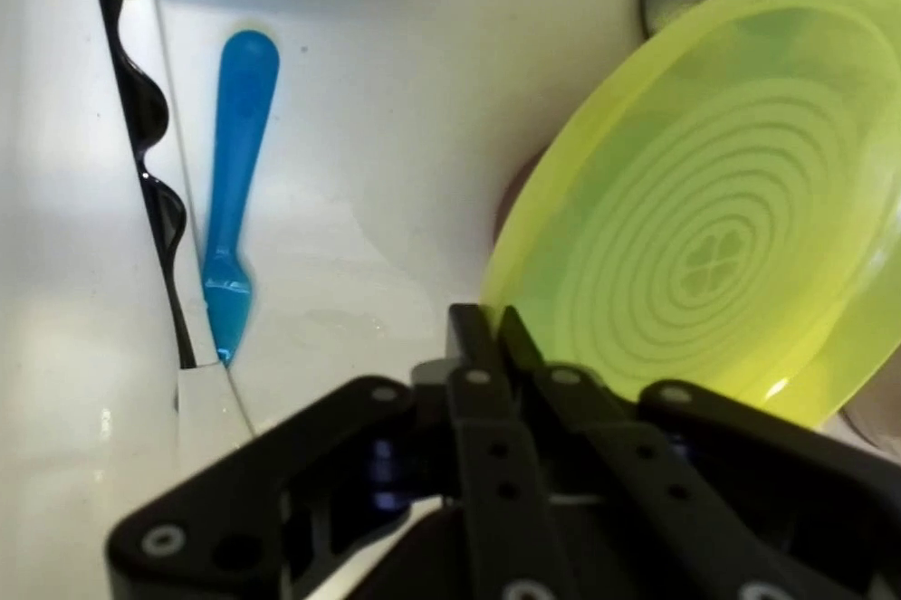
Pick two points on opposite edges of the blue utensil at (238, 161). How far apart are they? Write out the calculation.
Physical size ≈ 13.6 cm
Edges: (217, 349), (253, 31)
Size in pixels = √((253 − 217)² + (349 − 31)²) = 320 px
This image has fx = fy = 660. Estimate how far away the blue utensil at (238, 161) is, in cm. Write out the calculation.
Depth = focal length × physical size ÷ size in pixels = 660 × 13.6 ÷ 320 = 28.1 cm
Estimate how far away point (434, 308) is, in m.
0.312
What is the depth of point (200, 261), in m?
0.284
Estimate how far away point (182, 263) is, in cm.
28.1
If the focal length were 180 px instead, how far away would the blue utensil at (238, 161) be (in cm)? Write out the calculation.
Depth = focal length × physical size ÷ size in pixels = 180 × 13.6 ÷ 320 = 7.7 cm
